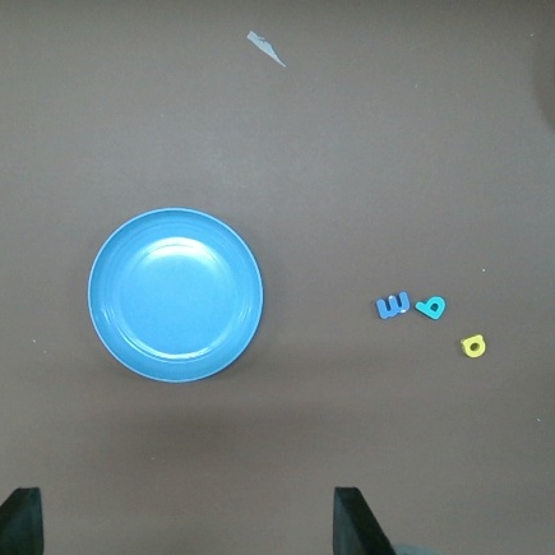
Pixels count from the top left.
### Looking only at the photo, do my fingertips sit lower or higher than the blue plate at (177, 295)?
lower

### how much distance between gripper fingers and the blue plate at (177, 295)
41.9 cm

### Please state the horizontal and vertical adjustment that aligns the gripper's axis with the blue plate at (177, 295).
4.0 cm to the left, 4.5 cm up

